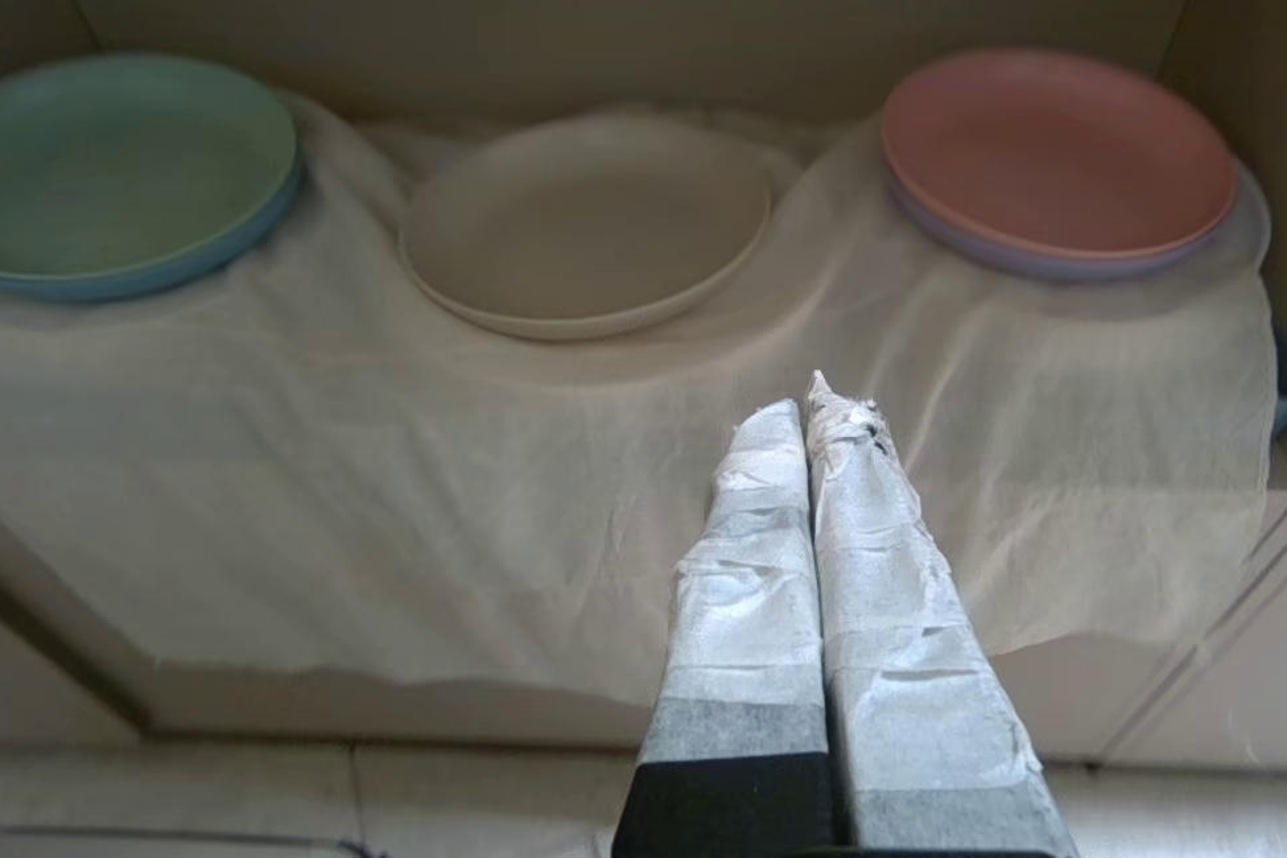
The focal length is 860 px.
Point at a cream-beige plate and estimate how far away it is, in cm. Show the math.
Position in the image: (585, 225)
Edge pixels: (406, 266), (788, 184)
Size in the image = √((788 − 406)² + (266 − 184)²) = 391 px
Physical size ≈ 21.8 cm
Depth = focal length × physical size ÷ size in the image = 860 × 21.8 ÷ 391 = 47.9 cm
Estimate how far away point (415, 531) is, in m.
0.449
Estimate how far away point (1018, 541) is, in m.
0.475
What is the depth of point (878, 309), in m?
0.437
